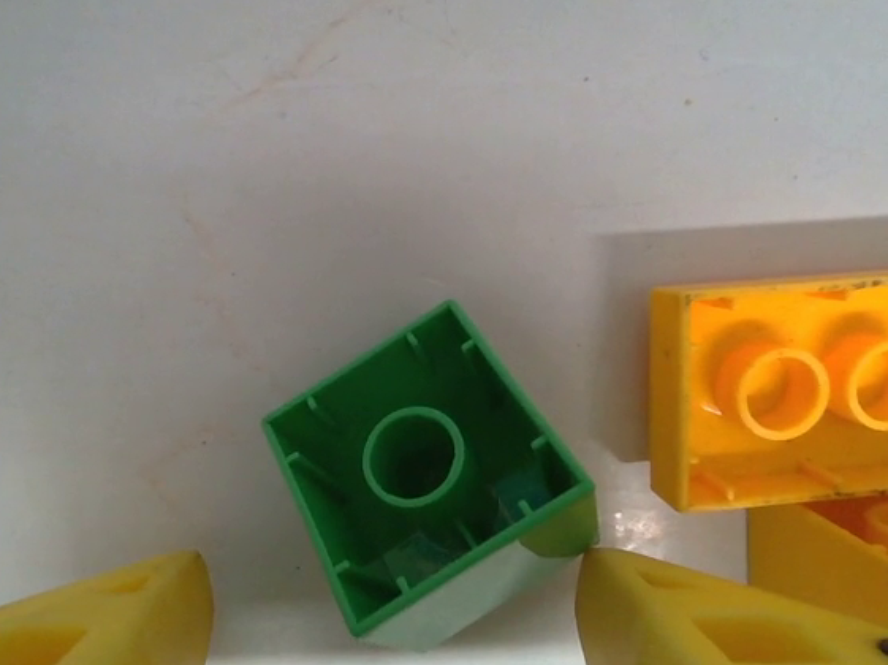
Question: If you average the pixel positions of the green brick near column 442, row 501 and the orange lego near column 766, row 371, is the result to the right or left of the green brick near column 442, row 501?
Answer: Right.

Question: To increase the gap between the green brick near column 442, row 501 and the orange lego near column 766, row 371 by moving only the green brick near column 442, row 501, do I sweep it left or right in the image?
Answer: Left.

